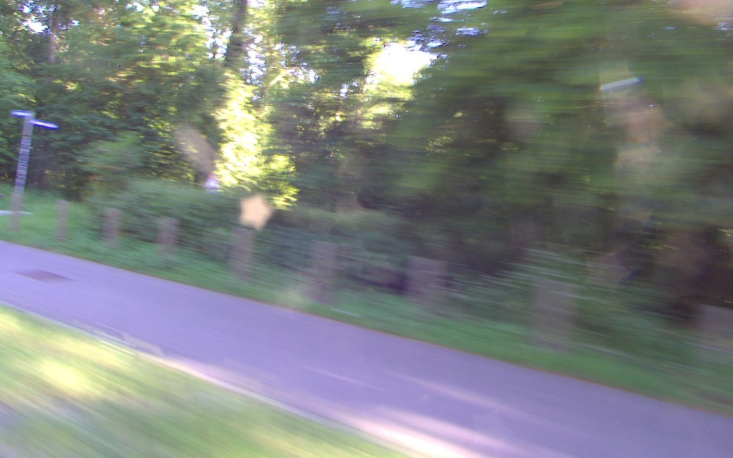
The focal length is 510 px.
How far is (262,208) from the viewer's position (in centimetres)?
1072

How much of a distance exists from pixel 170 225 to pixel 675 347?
7827 mm

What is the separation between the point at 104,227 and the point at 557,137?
31.2ft

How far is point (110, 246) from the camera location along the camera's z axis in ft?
31.7

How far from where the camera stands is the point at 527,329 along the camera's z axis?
722 centimetres

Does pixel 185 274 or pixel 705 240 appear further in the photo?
pixel 705 240

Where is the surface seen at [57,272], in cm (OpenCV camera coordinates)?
(-512, 69, 806)

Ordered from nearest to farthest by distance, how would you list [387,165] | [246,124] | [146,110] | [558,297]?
[558,297], [387,165], [146,110], [246,124]

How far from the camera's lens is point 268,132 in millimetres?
10736

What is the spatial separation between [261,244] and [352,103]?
3.36 m

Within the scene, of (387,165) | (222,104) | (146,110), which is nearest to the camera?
(387,165)

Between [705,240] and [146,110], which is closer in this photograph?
[705,240]

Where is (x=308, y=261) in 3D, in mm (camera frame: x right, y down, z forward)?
(-1062, 562, 9247)

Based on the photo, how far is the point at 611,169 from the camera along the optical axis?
587 centimetres

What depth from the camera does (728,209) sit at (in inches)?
244

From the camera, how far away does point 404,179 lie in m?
7.15

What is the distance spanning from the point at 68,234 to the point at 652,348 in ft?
35.7

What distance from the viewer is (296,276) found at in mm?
8931

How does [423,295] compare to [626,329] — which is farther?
[626,329]

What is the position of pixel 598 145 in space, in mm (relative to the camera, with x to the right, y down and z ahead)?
(2465, -865, 5777)

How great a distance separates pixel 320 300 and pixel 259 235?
103 inches

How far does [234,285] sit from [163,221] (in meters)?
3.07

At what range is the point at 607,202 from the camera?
5.71m
